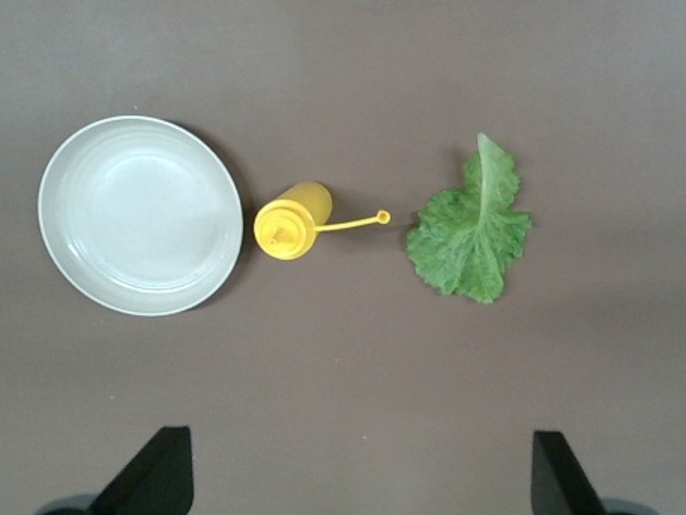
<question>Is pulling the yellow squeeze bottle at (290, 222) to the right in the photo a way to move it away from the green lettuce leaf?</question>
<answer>No</answer>
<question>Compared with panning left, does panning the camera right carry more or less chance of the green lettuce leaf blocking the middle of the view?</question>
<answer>More</answer>
